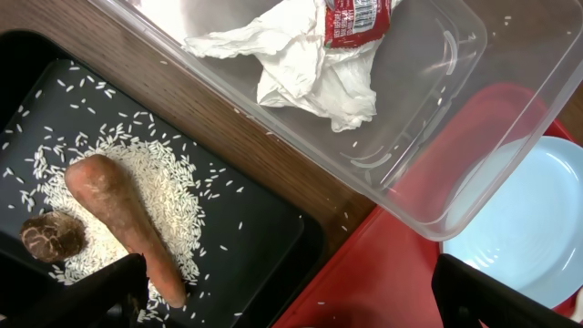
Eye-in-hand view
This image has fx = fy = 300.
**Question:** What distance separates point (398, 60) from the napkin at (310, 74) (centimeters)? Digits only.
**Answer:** 10.1

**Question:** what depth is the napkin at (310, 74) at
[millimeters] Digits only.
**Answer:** 214

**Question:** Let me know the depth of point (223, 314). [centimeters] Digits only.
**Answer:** 28.0

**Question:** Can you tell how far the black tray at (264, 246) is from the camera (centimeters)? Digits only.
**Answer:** 27.5

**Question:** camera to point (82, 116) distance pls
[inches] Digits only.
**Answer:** 9.3

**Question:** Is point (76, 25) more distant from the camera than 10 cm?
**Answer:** yes

